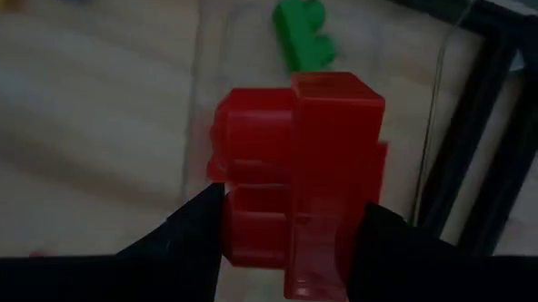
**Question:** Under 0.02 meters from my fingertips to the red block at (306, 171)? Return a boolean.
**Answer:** false

